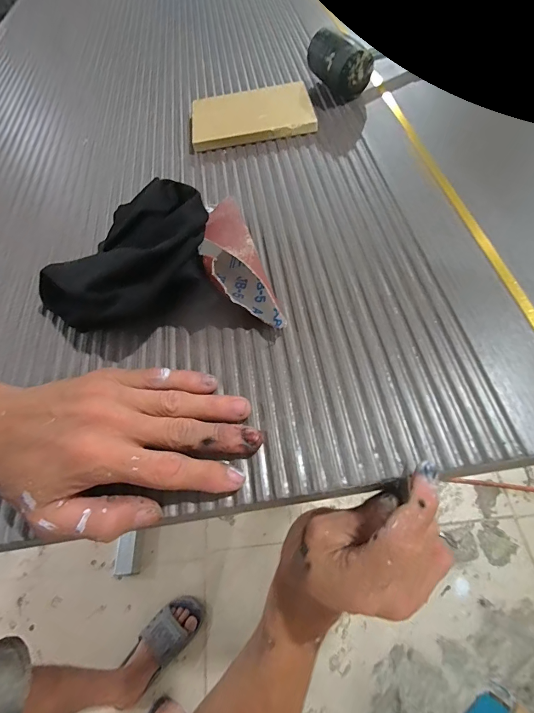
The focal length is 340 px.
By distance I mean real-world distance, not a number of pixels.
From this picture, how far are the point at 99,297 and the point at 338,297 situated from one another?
0.170 meters

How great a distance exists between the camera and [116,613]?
0.910 m

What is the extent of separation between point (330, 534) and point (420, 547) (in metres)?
0.057

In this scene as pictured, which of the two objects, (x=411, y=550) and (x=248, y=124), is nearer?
(x=411, y=550)

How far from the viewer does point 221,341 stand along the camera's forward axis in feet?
0.839

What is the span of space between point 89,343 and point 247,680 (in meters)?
0.269

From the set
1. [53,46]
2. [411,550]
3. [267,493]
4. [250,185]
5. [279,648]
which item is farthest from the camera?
[53,46]

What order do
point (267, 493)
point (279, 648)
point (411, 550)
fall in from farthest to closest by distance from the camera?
1. point (279, 648)
2. point (267, 493)
3. point (411, 550)

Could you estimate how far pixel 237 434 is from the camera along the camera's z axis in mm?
205

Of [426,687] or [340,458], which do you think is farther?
[426,687]

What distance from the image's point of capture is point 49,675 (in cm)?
61.0

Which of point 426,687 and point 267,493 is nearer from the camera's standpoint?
point 267,493

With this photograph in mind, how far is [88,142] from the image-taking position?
0.868 meters

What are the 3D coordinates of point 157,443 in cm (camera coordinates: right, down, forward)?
(-6.3, 5.0, 19.7)

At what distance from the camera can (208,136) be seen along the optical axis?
0.385 metres

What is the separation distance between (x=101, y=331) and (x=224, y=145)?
0.257m

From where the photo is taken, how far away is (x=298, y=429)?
215 millimetres

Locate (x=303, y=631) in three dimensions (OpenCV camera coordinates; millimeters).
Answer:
(26, 192, 238)

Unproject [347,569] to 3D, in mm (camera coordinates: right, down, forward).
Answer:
(45, 118, 190)

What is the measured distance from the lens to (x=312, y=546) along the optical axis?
0.694 ft

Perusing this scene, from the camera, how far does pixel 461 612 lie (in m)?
0.810

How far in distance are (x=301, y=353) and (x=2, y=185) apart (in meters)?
0.848

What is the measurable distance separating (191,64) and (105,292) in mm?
1017
